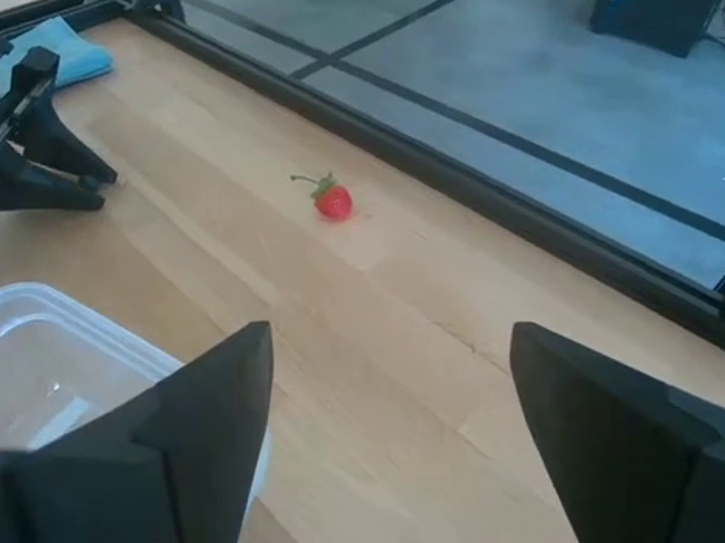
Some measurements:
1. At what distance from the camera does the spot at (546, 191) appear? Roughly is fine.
1818 mm
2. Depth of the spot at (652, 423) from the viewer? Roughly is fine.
66 mm
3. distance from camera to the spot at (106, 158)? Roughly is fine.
438 mm
